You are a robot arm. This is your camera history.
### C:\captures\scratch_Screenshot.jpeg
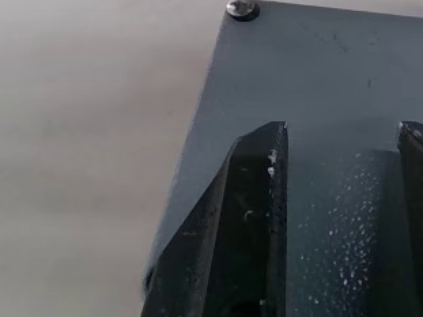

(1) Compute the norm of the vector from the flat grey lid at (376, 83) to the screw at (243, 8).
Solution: 1.4 in.
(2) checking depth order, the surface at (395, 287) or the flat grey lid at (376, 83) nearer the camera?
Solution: The surface at (395, 287).
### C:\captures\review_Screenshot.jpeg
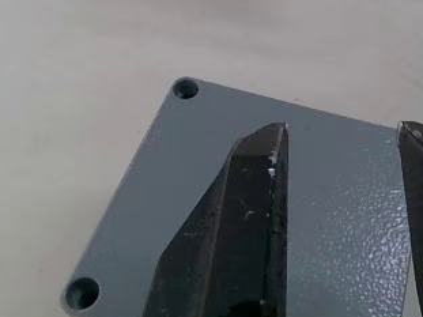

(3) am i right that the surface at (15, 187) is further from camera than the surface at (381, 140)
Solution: Yes.
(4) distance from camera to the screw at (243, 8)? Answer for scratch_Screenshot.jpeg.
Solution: 4.8 in.
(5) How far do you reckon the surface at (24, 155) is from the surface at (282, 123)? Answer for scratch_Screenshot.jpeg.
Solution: 4.5 in.
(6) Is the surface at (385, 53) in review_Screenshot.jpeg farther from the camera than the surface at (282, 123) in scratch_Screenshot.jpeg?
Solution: Yes.
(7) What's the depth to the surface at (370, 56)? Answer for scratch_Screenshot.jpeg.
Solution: 4.5 in.
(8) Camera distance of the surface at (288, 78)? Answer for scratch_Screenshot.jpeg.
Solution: 4.5 in.
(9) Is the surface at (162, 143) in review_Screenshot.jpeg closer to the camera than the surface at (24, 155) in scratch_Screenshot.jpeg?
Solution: Yes.
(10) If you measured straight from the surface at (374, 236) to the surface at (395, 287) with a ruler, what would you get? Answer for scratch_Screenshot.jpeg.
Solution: 0.4 in.
